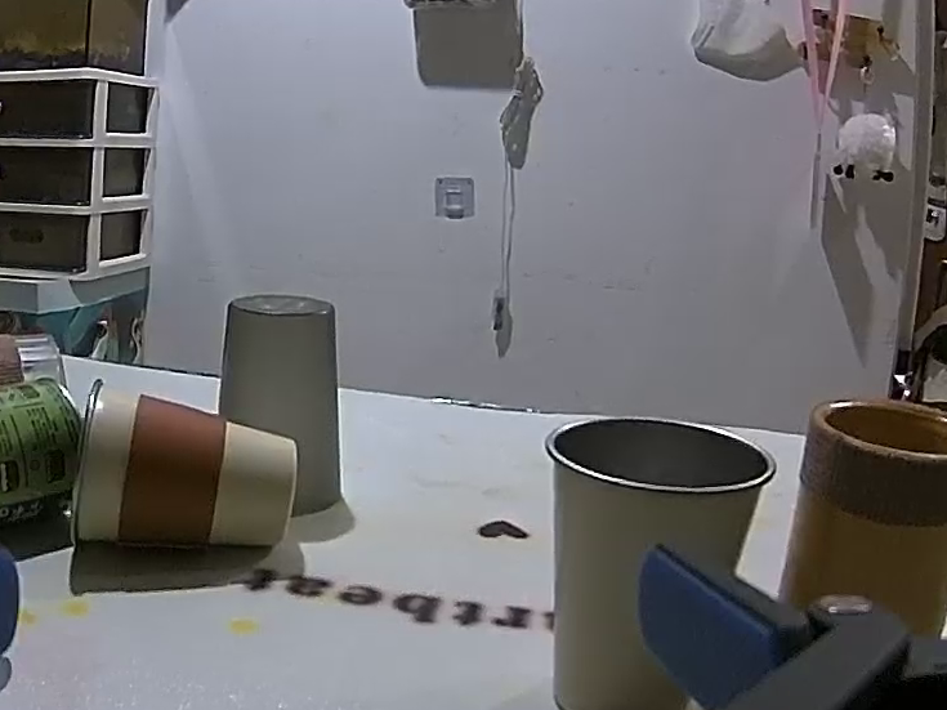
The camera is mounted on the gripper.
the beige metal cup @ column 169, row 473 maximum length ... 10.3 centimetres
the beige metal cup @ column 169, row 473 breadth ... 6.8 centimetres
closer: the beige metal cup @ column 169, row 473 or the white paper cup @ column 606, row 519 ... the white paper cup
